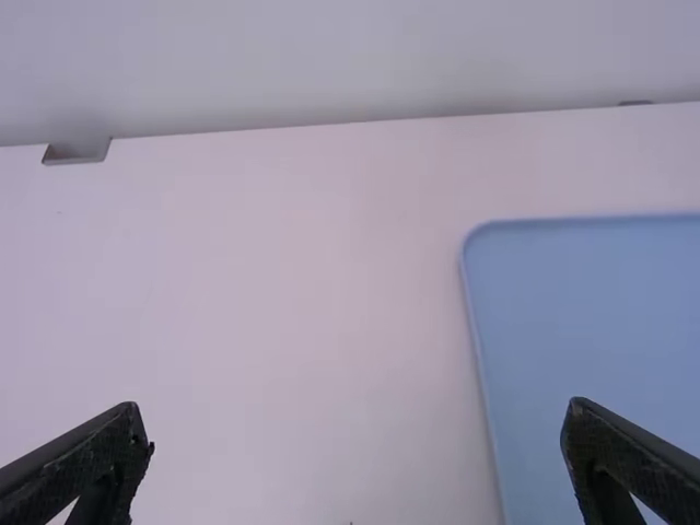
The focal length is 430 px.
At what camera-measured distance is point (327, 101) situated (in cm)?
43.5

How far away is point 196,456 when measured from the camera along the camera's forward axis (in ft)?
0.92

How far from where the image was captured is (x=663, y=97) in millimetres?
444

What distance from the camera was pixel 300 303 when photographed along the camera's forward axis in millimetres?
332

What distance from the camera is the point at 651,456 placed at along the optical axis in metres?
0.07

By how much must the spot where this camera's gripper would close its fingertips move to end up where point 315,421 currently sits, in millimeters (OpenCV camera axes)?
(-25, 68, 192)

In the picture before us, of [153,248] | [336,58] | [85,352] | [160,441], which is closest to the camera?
[160,441]

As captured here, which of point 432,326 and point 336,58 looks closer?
point 432,326

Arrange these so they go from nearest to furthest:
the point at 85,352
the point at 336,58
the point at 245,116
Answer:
1. the point at 85,352
2. the point at 336,58
3. the point at 245,116

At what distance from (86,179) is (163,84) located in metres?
0.12

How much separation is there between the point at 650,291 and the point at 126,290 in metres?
0.41

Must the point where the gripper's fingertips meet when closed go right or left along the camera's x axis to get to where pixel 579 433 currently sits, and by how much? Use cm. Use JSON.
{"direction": "right", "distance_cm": 4.6}

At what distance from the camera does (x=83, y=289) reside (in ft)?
1.14

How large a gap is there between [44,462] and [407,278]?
28.8cm

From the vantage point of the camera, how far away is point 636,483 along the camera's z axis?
0.231 ft

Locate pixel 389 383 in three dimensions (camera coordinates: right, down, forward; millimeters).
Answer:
(27, 80, 298)

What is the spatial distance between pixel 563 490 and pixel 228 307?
0.850 feet

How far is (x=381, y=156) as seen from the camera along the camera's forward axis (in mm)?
407

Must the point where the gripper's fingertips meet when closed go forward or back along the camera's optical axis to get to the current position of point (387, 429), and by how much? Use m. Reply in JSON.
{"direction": "forward", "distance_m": 0.188}

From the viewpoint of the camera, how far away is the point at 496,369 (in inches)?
11.75

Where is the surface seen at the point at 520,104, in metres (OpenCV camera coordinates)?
(0.176, -0.171, 0.446)

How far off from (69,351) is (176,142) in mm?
222

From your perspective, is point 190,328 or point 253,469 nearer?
point 253,469

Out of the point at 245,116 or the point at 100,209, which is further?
the point at 245,116

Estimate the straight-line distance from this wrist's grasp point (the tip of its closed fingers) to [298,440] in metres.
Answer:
0.21

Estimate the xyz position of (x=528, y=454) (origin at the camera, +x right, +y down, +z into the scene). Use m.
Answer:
(0.112, 0.118, 0.270)

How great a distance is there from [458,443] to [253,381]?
14.5cm
